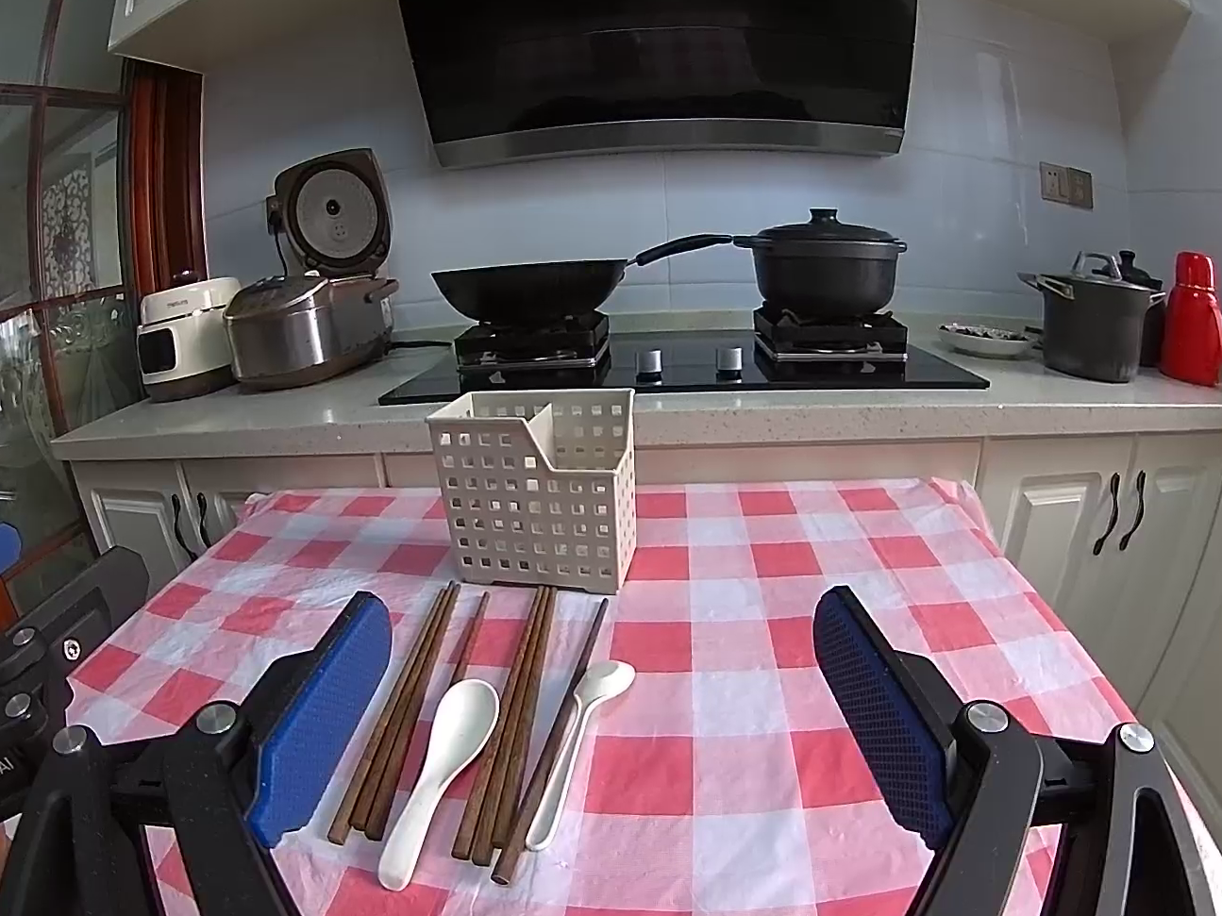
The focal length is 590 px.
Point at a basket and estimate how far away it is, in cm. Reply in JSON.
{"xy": [534, 470], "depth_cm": 43.2}
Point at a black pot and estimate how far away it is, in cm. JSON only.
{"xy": [1096, 316], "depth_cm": 63.3}
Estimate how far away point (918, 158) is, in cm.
101.0
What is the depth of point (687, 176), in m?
1.084
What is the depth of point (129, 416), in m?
0.879
